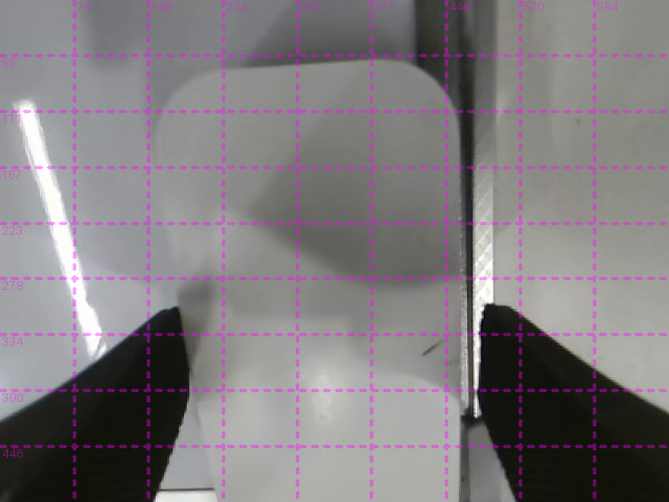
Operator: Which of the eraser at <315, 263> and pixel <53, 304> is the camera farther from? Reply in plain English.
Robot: Looks like pixel <53, 304>.
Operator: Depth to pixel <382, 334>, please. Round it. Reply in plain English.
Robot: About 4 inches.
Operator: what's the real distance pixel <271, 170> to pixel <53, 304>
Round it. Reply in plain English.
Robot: Roughly 3 inches.
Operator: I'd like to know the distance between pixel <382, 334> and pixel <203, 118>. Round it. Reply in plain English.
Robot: 2 inches
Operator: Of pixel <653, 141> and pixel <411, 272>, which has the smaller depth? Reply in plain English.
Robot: Closer: pixel <411, 272>
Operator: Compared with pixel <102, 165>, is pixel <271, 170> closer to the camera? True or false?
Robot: true
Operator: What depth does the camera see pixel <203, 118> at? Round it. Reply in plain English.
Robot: I'd estimate 4 inches.
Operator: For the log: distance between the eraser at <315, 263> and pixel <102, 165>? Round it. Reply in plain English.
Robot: I'd say 3 inches.
